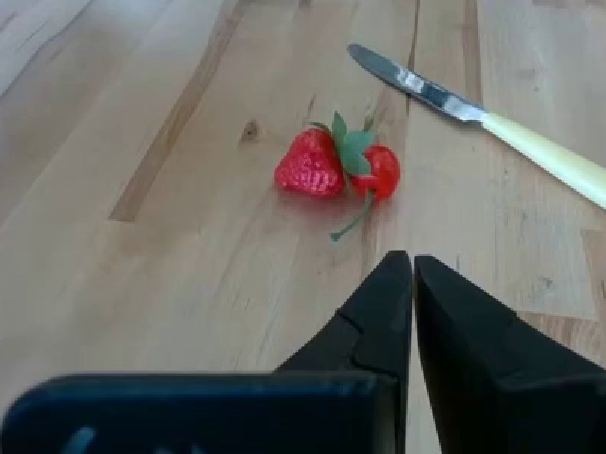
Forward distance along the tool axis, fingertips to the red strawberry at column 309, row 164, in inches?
About 4.5 inches, forward only.
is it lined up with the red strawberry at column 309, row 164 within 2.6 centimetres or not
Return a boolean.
false
